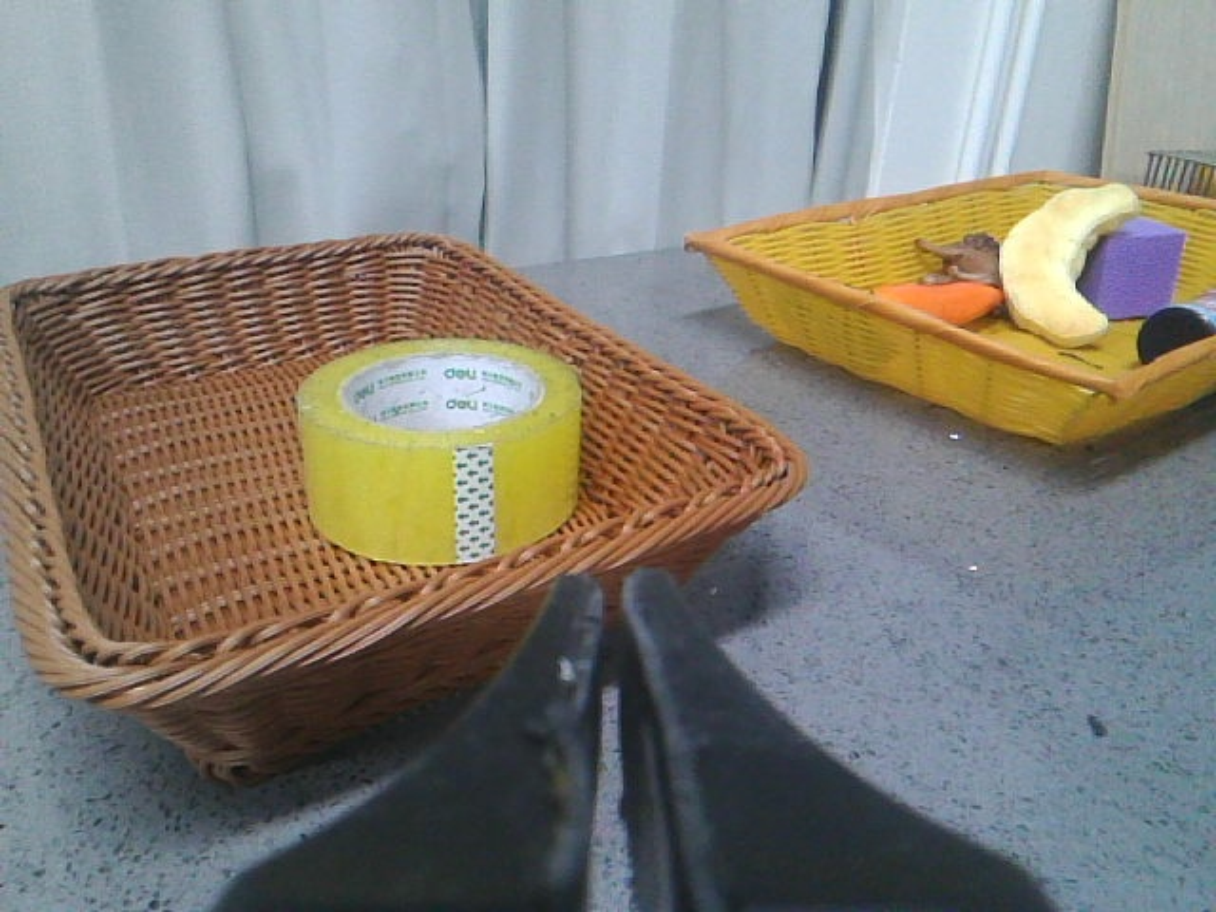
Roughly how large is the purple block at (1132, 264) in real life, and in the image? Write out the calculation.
True size ≈ 7.3 cm
Edge pixels: (1115, 317), (1148, 218)
Apparent size = √((1148 − 1115)² + (317 − 218)²) = 104 px
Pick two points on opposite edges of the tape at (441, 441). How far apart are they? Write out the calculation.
True size ≈ 10.4 cm
Edge pixels: (303, 451), (578, 451)
Apparent size = 578 − 303 = 275 px
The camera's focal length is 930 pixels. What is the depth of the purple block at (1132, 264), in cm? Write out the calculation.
Depth = focal length × true size ÷ apparent size = 930 × 7.3 ÷ 104 = 65.3 cm
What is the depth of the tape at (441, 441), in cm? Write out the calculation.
Depth = focal length × true size ÷ apparent size = 930 × 10.4 ÷ 275 = 35.2 cm
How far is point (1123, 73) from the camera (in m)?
0.994
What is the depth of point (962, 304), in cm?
59.5
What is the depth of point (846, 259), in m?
0.658
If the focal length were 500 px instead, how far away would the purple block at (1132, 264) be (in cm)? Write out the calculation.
Depth = focal length × true size ÷ apparent size = 500 × 7.3 ÷ 104 = 35.1 cm
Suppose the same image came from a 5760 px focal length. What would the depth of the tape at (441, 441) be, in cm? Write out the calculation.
Depth = focal length × true size ÷ apparent size = 5760 × 10.4 ÷ 275 = 217.8 cm
